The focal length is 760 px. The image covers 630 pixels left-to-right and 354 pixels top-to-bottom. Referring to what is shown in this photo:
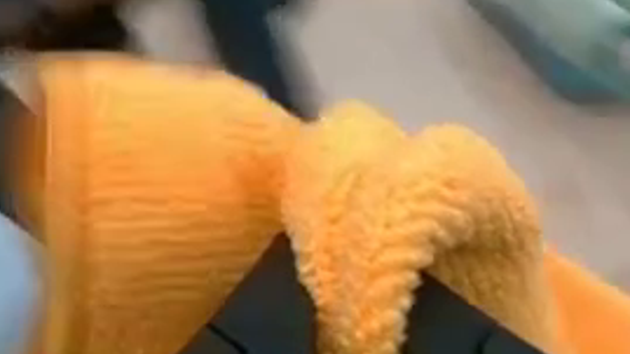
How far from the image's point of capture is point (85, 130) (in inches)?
4.17

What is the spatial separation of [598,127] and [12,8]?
384 millimetres

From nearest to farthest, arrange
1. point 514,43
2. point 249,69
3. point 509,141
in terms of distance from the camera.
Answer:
point 249,69
point 509,141
point 514,43

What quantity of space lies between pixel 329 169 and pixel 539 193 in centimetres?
34.8

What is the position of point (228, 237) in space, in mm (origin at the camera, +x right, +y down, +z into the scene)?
(-12, 8, 103)

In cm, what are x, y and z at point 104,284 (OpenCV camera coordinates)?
(-2.9, 1.5, 10.1)

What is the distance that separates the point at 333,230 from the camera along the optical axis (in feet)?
0.281

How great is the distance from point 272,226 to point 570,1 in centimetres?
43.3

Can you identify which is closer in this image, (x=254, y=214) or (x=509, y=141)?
(x=254, y=214)

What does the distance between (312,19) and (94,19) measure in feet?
1.355

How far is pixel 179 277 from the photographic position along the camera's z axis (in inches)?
4.03

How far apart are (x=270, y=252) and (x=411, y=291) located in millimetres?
21

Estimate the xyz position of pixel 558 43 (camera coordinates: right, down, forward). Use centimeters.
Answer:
(15.4, -8.6, 49.5)

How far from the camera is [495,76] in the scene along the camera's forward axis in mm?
515

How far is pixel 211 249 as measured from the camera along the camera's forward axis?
4.05 inches

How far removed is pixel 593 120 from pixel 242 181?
41.2 cm

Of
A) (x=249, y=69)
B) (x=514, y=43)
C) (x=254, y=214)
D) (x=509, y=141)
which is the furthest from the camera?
(x=514, y=43)

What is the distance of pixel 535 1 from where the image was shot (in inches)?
20.11

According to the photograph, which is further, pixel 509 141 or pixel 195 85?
pixel 509 141

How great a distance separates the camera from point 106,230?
101 millimetres

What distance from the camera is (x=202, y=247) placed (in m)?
0.103

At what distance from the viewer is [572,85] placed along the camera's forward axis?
0.492 m
